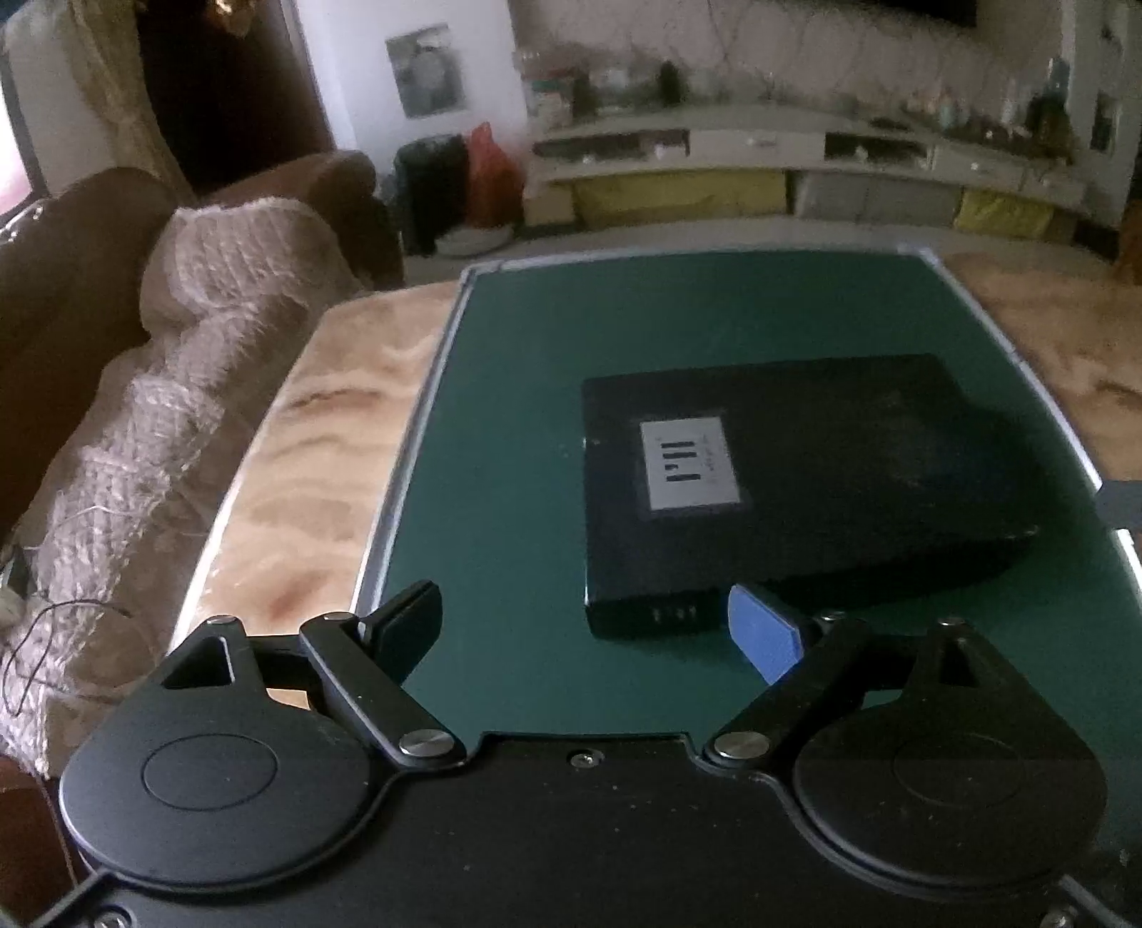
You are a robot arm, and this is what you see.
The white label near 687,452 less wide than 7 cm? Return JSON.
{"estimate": true}

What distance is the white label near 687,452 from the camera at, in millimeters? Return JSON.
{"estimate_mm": 291}

